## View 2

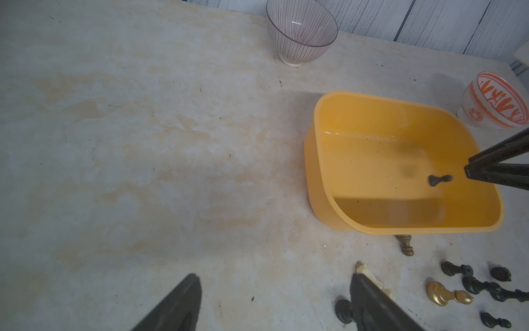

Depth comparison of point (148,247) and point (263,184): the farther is point (263,184).
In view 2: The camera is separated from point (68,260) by 167 millimeters.
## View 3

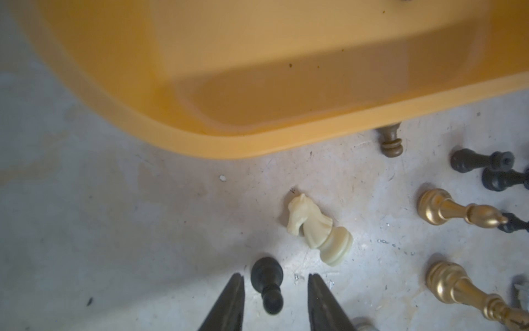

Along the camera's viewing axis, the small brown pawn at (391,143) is 122 millimeters out.
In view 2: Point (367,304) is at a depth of 76 millimeters.
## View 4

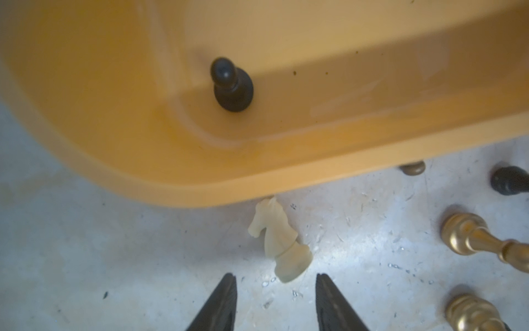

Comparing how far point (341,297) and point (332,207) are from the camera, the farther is point (332,207).
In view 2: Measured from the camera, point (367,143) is 293 millimeters away.
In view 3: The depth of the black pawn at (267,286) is 103 millimeters.
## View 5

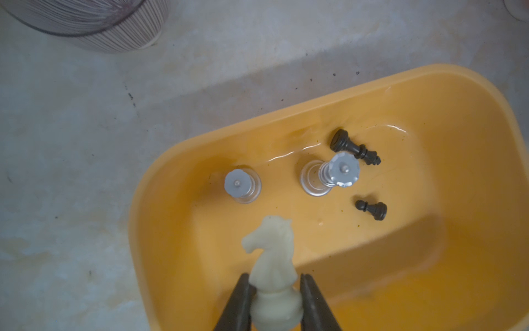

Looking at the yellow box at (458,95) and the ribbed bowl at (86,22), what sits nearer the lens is the yellow box.
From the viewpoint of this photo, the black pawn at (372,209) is 163 millimeters away.
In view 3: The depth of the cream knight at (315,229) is 111 millimeters.
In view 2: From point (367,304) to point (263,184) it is 169 millimeters.
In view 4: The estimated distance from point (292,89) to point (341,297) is 96 millimeters.
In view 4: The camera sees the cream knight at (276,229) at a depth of 108 millimeters.
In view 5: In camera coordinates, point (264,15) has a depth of 176 millimeters.
